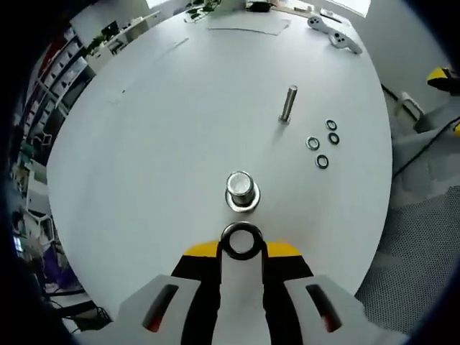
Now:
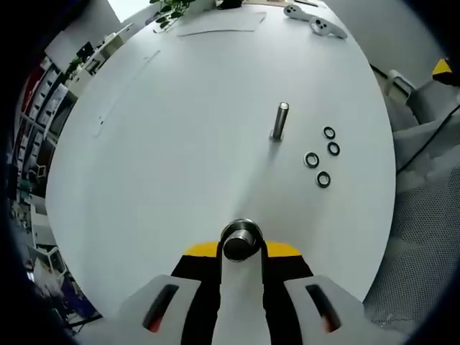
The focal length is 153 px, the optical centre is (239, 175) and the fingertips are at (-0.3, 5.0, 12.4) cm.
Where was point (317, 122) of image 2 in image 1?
[321, 114]
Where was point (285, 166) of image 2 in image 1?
[289, 145]
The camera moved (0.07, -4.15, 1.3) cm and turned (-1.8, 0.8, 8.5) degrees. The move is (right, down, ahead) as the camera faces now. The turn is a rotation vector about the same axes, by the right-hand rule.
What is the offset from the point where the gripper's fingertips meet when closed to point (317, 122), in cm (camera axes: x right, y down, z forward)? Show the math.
Same point in image 1: (321, 114)
Lens distortion: too large to triangulate
Estimated depth ≈ 17.7 cm
Right of the camera ≈ 10.4 cm
Down from the camera ≈ -7.1 cm
From the fingertips = (right, down, depth) - fingertips = (10.4, -7.1, 17.7) - (-0.3, 5.0, 12.4) = (10.7, -12.1, 5.3) cm
Is that point where the fingertips would close? no
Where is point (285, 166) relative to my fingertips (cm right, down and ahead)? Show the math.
Same point in image 1: (289, 145)
Lens distortion: small
Corrected for the turn = (289, 145) rotated by (1.8, -0.8, -8.5) degrees = (282, 133)
Parallax in y = 133 - 166 = -33 px
Pixels from centre = 133 - 175 = -42 px
Depth = (focal length · move down - pixels from centre · move ahead) / parallax = (153 · (-4.15) - (-42) · 1.3) / (-33) = (-634.95 - (-54.6)) / (-33) = -580.35 / (-33) = 17.6 cm
Right of the camera ≈ 5.5 cm
Down from the camera ≈ -1.1 cm
From the fingertips = (right, down, depth) - fingertips = (5.5, -1.1, 17.6) - (-0.3, 5.0, 12.4) = (5.8, -6.1, 5.2) cm
Is that point where the fingertips would close? no
